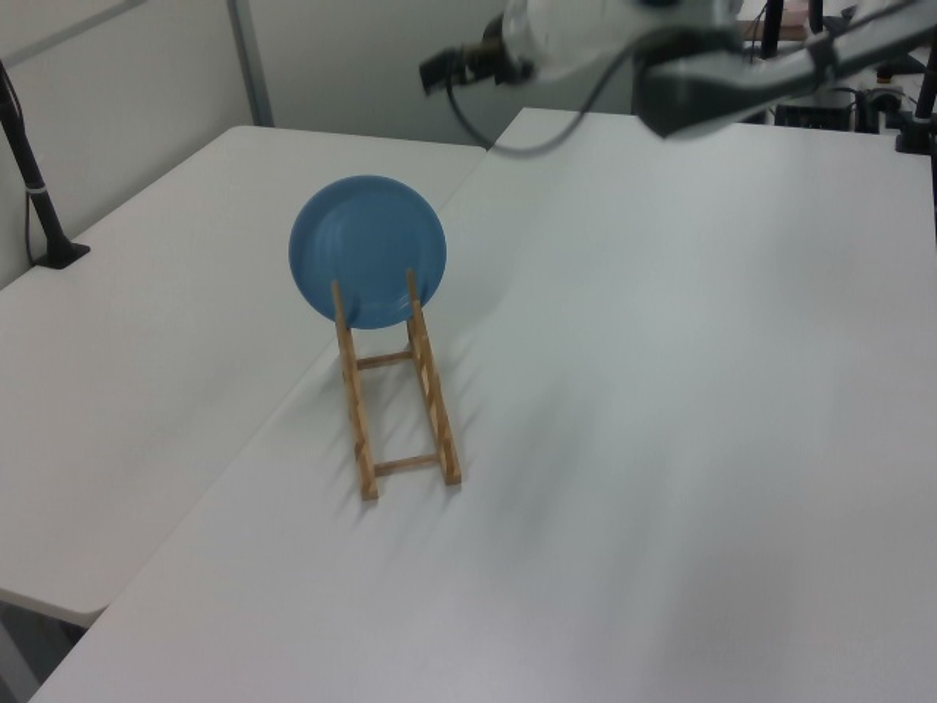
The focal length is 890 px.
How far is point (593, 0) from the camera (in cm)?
72.8
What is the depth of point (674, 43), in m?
0.786
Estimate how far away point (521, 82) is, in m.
0.893
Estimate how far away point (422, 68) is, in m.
0.937
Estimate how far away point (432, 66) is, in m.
0.923
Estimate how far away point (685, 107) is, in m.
0.794
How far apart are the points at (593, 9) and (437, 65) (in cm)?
23.0
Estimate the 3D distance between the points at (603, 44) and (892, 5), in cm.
24.8
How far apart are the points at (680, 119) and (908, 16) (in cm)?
20.4
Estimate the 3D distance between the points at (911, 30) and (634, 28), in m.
0.249
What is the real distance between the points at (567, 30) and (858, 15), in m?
0.262
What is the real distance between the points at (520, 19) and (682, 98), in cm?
16.6
